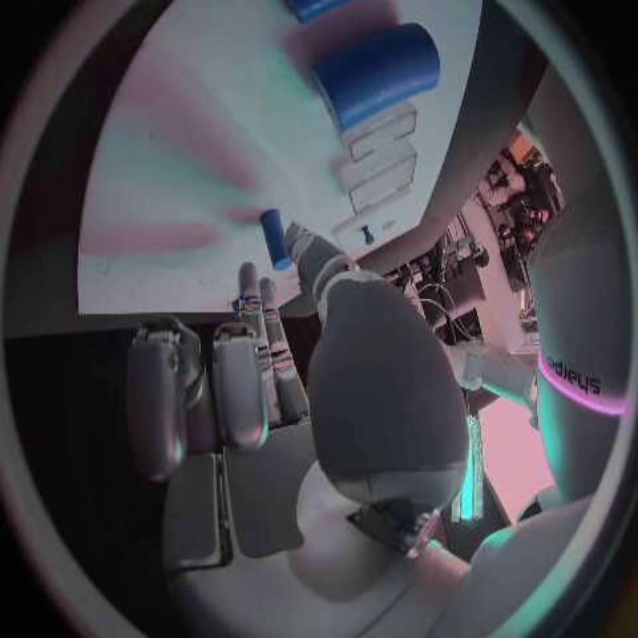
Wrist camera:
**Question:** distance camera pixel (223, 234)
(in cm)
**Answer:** 13.9 cm

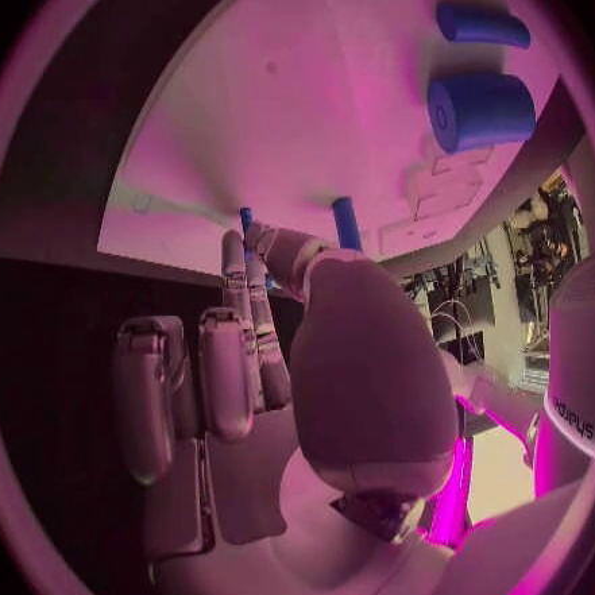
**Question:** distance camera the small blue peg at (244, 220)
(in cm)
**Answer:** 11.8 cm

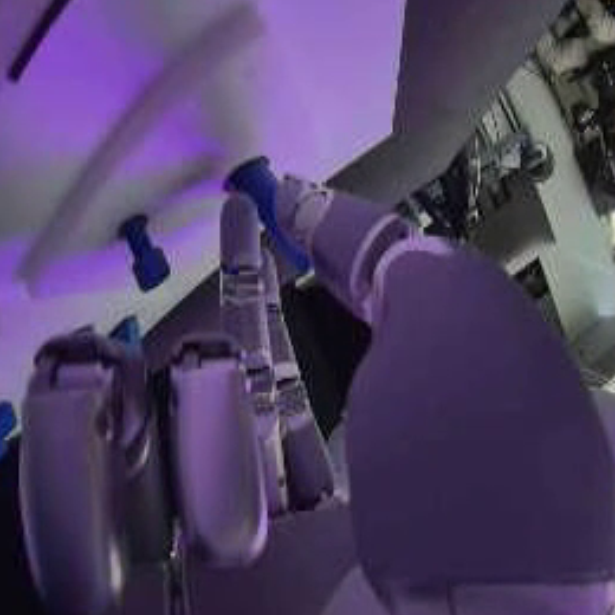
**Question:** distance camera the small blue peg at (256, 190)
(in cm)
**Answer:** 12.2 cm

